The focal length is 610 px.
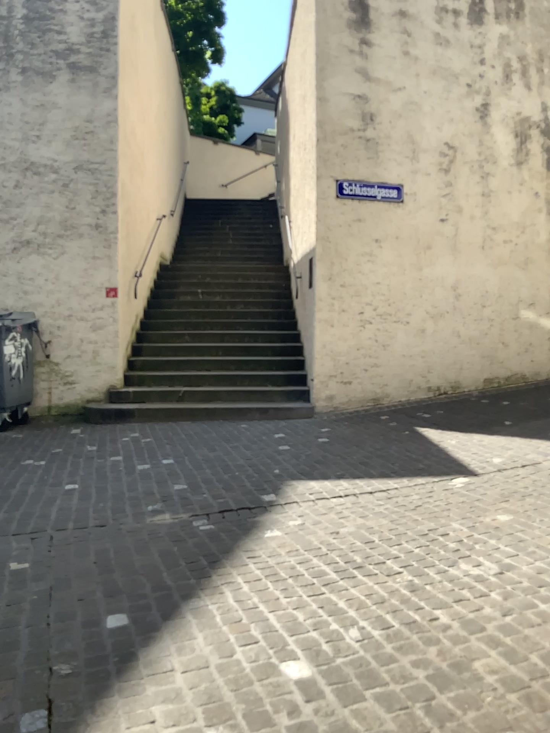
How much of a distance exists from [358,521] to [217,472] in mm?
1650

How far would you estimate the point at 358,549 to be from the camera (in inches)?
125

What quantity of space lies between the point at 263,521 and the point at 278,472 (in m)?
1.21

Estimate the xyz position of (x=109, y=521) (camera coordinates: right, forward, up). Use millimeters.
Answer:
(-1053, 3814, -987)

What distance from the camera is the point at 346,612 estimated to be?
2.49 m

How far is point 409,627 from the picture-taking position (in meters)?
2.36

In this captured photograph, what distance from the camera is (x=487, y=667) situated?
2.09m

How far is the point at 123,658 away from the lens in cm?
216

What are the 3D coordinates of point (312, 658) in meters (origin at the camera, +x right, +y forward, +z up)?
(0.13, 2.16, -1.05)

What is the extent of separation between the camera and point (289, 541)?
3375 millimetres

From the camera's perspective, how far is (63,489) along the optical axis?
4574 mm

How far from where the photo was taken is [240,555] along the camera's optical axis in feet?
10.4

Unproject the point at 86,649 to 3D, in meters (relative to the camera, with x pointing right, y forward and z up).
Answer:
(-0.70, 2.24, -1.05)

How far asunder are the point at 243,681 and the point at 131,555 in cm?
136

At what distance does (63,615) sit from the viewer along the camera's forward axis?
2.53 m
